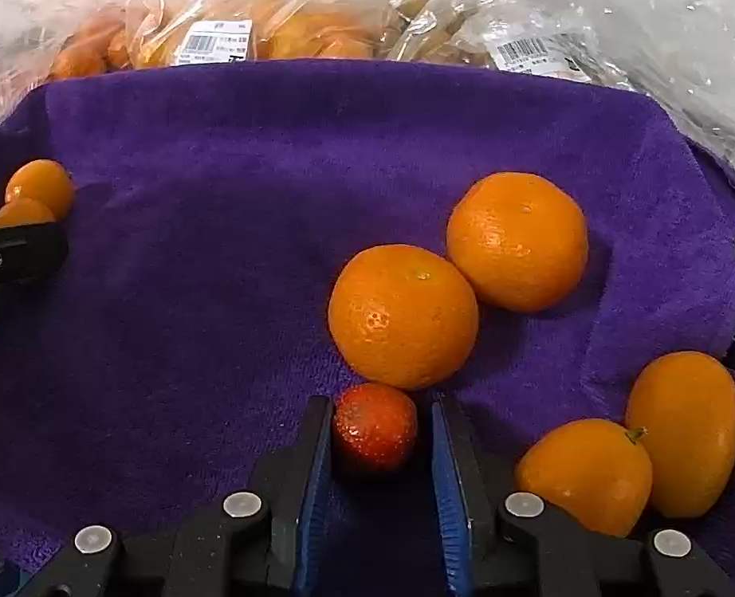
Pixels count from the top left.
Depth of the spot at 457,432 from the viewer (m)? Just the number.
0.102
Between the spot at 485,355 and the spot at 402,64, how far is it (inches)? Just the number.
5.0
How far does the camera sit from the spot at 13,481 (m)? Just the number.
0.116
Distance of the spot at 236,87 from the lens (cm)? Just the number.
20.5
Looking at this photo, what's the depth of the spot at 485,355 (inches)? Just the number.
5.4
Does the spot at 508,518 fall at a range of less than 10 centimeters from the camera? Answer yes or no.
Yes.
